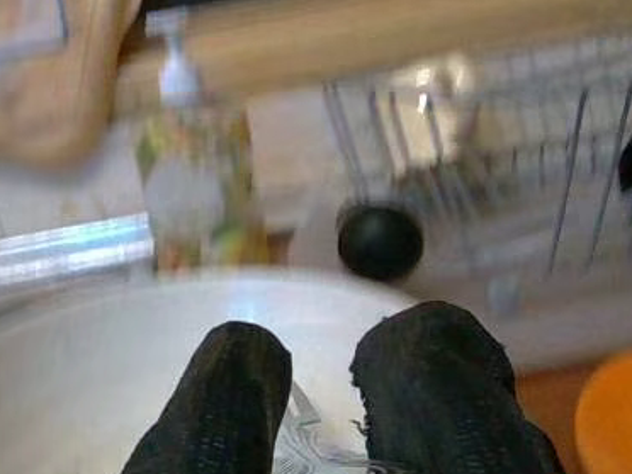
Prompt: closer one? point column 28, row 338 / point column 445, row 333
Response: Point column 445, row 333 is closer to the camera.

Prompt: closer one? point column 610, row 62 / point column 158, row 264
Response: Point column 158, row 264 is closer to the camera.

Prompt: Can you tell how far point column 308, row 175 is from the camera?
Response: Point column 308, row 175 sits about 23.4 inches away.

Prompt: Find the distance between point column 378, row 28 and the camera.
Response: It's 23.1 inches away.

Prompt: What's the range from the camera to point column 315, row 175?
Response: I'd say 23.4 inches.

